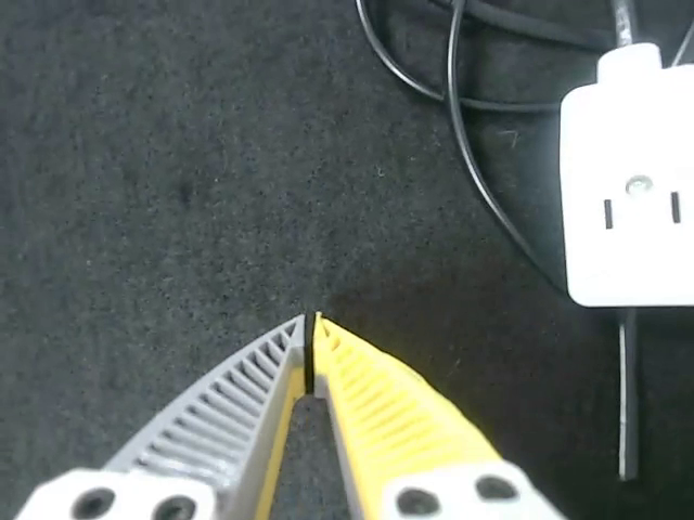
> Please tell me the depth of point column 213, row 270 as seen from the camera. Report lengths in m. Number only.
0.139
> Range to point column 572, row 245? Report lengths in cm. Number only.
11.1
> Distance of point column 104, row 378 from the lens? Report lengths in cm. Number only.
14.2
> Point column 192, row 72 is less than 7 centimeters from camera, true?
No
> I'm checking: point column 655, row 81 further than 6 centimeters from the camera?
Yes
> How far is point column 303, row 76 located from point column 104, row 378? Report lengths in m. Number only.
0.103
